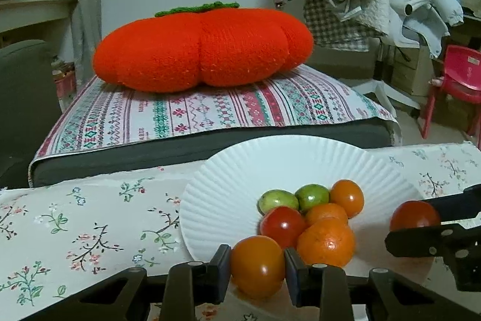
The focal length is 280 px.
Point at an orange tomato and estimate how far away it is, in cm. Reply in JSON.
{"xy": [258, 265], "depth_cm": 13.9}
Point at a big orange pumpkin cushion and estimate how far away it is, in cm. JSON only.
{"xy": [202, 47], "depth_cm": 30.9}
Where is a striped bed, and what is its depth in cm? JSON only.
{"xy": [206, 113], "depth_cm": 34.3}
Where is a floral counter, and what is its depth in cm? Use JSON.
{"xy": [62, 228], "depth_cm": 22.1}
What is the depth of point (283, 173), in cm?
28.4
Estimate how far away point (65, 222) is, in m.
0.226
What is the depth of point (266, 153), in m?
0.289
